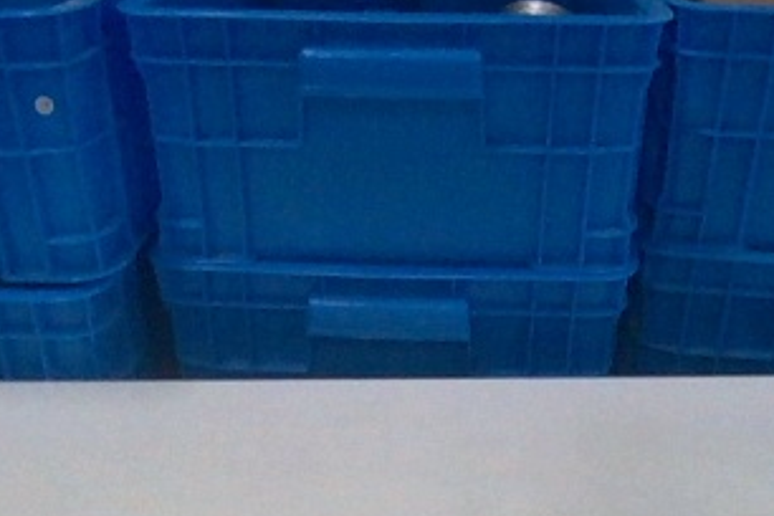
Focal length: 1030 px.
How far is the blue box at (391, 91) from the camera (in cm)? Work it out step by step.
Real size: about 28.5 cm
Endpoints: (149, 90), (642, 94)
Size in the image = sqrt((642 - 149)^2 + (94 - 90)^2) = 493 px
Depth = focal length * real size / size in the image = 1030 * 28.5 / 493 = 59.5 cm
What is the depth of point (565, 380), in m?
0.626
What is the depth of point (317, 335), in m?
0.658
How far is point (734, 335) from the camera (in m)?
0.708
